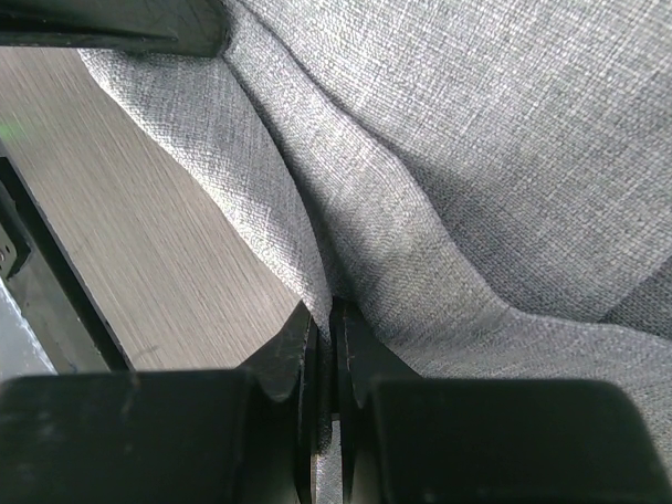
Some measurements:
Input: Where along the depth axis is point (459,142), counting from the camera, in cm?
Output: roughly 10.8 cm
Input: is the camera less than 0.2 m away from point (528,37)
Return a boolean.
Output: true
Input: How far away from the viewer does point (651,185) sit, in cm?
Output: roughly 8.9 cm
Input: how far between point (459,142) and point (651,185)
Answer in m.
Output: roughly 0.042 m
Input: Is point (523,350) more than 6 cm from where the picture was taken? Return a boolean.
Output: true
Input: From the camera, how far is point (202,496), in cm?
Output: roughly 3.3 cm
